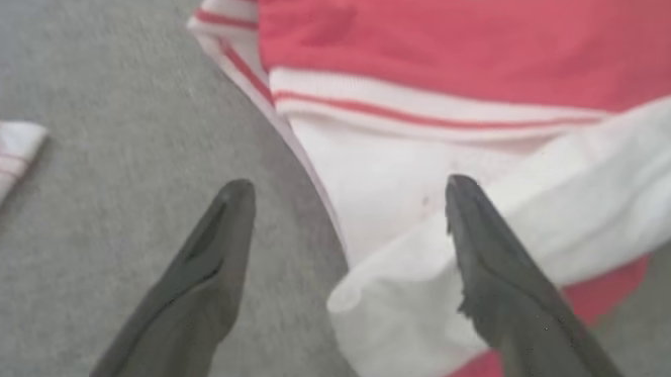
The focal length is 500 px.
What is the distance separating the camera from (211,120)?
167 millimetres

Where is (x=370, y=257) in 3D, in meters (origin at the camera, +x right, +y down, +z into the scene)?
(0.008, 0.016, 0.119)

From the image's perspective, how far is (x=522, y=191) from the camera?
12.8 centimetres

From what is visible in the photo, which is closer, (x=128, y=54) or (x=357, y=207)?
(x=357, y=207)

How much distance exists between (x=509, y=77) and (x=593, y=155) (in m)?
0.052

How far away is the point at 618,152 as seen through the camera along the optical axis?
131 millimetres

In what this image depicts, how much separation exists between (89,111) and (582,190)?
150 millimetres

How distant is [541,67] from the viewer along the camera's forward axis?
17.6 cm

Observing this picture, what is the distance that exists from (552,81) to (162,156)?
13.8cm

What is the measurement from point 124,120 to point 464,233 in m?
0.120

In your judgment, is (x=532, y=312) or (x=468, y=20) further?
(x=468, y=20)

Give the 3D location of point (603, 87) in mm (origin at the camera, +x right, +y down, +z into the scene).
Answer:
(97, -36, 173)

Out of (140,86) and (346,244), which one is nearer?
(346,244)

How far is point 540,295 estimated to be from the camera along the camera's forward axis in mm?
76

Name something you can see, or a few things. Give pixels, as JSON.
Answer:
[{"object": "white band", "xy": [560, 200]}]

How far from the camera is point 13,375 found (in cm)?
12.4

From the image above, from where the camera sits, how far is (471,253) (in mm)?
86

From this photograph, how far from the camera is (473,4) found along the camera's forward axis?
0.191 m
